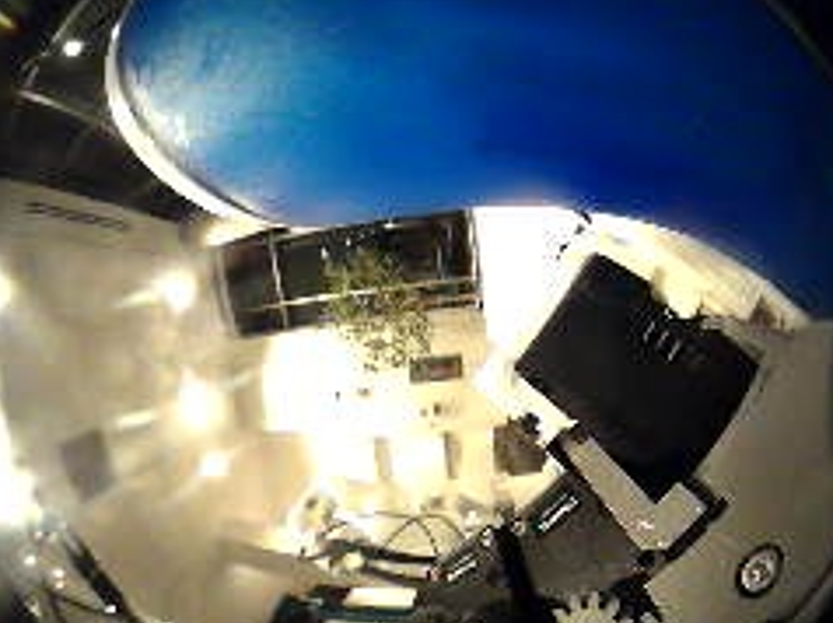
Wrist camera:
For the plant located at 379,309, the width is 80cm.
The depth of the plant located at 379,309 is 248cm.
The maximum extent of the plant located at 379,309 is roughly 116cm.
